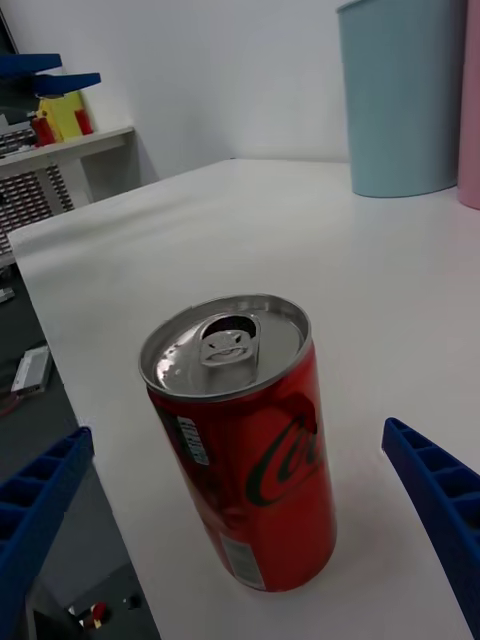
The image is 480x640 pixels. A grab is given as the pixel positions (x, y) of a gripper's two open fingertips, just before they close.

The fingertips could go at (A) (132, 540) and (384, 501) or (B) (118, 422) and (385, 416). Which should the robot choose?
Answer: B

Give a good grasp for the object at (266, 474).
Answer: [[133, 438], [347, 380]]

